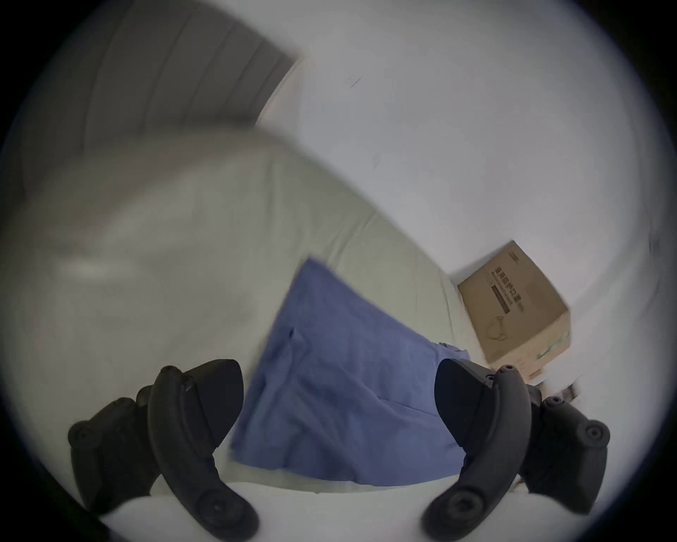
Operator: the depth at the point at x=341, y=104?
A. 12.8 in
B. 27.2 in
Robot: B.
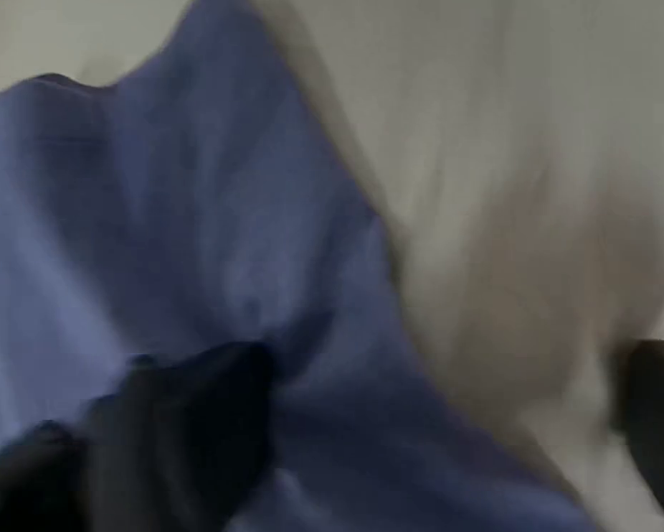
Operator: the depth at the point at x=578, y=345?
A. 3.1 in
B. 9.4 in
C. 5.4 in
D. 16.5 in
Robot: A.
